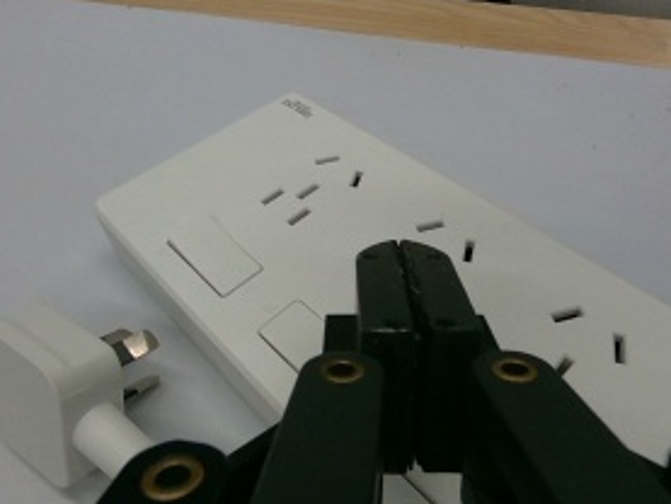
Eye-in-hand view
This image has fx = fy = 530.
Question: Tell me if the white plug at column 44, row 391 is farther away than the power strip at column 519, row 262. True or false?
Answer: False

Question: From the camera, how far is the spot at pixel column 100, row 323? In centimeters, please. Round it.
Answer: 17 cm

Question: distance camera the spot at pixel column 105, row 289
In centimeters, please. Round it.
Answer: 18 cm

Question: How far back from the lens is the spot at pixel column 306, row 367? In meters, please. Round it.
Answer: 0.07 m

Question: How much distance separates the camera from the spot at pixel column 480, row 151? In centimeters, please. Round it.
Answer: 21 cm

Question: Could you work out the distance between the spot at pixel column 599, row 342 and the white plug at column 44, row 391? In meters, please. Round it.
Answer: 0.13 m

